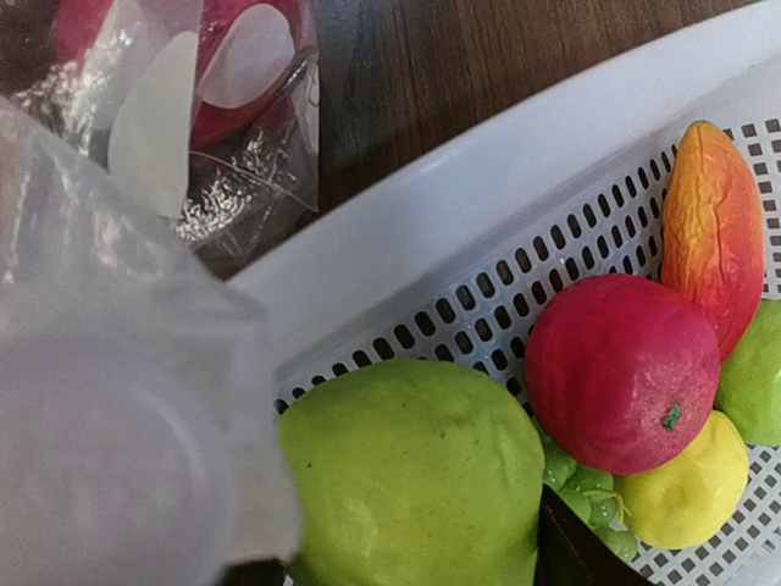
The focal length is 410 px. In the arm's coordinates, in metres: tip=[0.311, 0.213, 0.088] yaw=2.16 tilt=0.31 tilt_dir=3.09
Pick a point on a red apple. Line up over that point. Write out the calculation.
Red apple: pixel (622, 372)
Going straight down, the gripper lands at: (367, 398)
Gap right in the picture ≈ 0.070 m
Gap up in the picture ≈ 0.024 m
Picture right, in the arm's axes = (cos(yaw), sin(yaw)) = (cos(2.16), sin(2.16)) = (-0.556, 0.831)
Picture up, in the arm's axes = (-sin(yaw), cos(yaw)) = (-0.831, -0.556)
Move = gap right × picture right + gap up × picture up = 0.070 × (-0.556, 0.831) + 0.024 × (-0.831, -0.556) = (-0.059, 0.045) m
Goal = tip + move = (0.311, 0.213) + (-0.059, 0.045) = (0.252, 0.258) m
Length of the move = √((-0.059)² + 0.045²) = 0.074 m
Lined up already (within 0.02 m)? 0.074 ≥ 0.02, so no
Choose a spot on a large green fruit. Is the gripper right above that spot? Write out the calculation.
Large green fruit: pixel (409, 488)
Going straight down, the gripper lands at: (367, 398)
Gap right in the picture ≈ -0.002 m
Gap up in the picture ≈ 0.021 m (measured parallel to the ground, though from here the point appears below the landing spot)
Picture right, in the arm's axes = (cos(yaw), sin(yaw)) = (cos(2.16), sin(2.16)) = (-0.556, 0.831)
Picture up, in the arm's axes = (-sin(yaw), cos(yaw)) = (-0.831, -0.556)
Move = gap right × picture right + gap up × picture up = -0.002 × (-0.556, 0.831) + 0.021 × (-0.831, -0.556) = (-0.016, -0.013) m
Goal = tip + move = (0.311, 0.213) + (-0.016, -0.013) = (0.295, 0.200) m
Length of the move = √((-0.016)² + (-0.013)²) = 0.021 m
Lined up (within 0.02 m)? 0.021 ≥ 0.02, so no
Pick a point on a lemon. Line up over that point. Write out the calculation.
Lemon: pixel (683, 495)
Going straight down, the gripper lands at: (367, 398)
Gap right in the picture ≈ 0.134 m
Gap up in the picture ≈ -0.049 m
Picture right, in the arm's axes = (cos(yaw), sin(yaw)) = (cos(2.16), sin(2.16)) = (-0.556, 0.831)
Picture up, in the arm's axes = (-sin(yaw), cos(yaw)) = (-0.831, -0.556)
Move = gap right × picture right + gap up × picture up = 0.134 × (-0.556, 0.831) + (-0.049) × (-0.831, -0.556) = (-0.034, 0.139) m
Goal = tip + move = (0.311, 0.213) + (-0.034, 0.139) = (0.277, 0.352) m
Length of the move = √((-0.034)² + 0.139²) = 0.143 m
Lined up already (within 0.02 m)? 0.143 ≥ 0.02, so no
